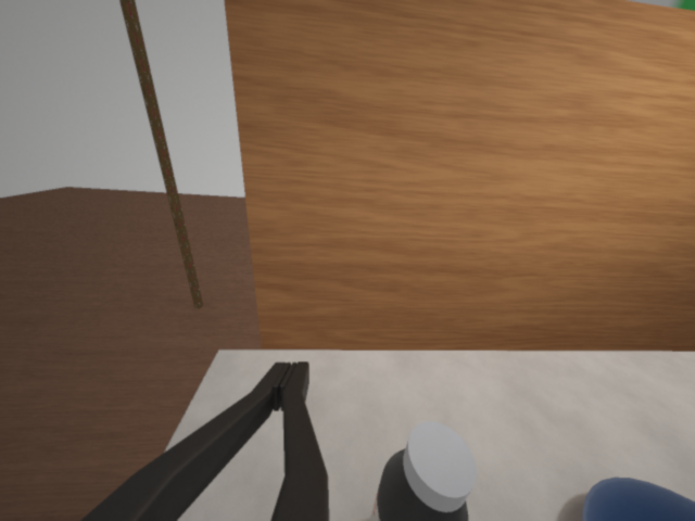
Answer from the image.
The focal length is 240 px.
**Tell me: the bottle at pixel 427,478 or the surface at 409,23, which is nearer the camera?**
the bottle at pixel 427,478

**Of the surface at 314,211 and the surface at 518,402, which sits deeper in the scene?**
the surface at 314,211

**From the camera, how far is the surface at 572,61?**
37.8 centimetres

